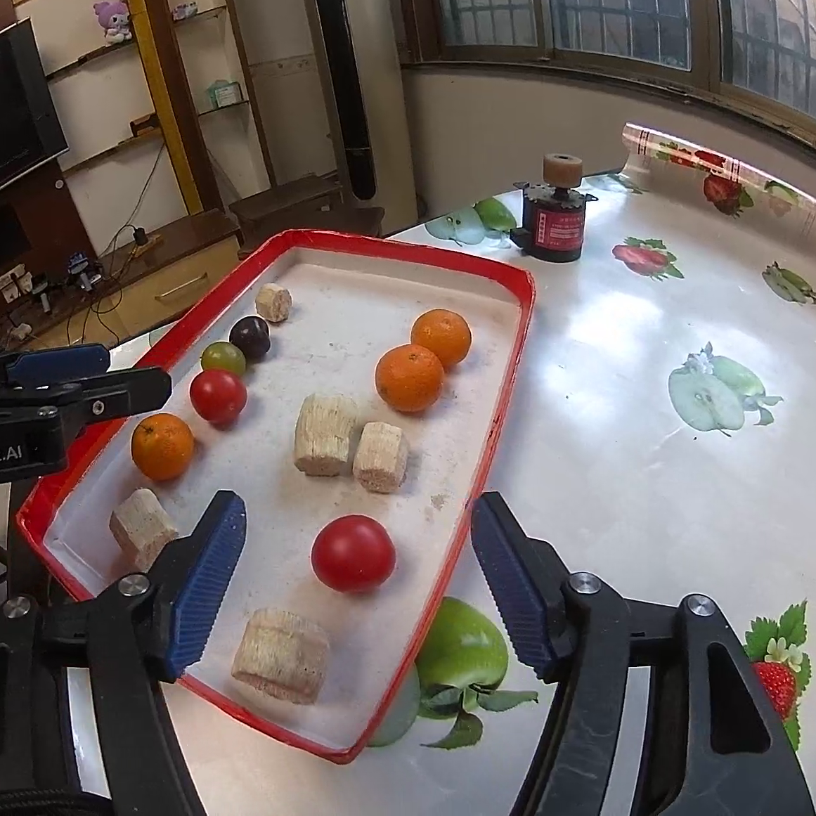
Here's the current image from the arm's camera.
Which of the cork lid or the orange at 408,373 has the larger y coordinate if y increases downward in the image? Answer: the orange
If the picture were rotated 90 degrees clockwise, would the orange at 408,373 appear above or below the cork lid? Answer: above
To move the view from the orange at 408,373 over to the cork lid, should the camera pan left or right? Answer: right
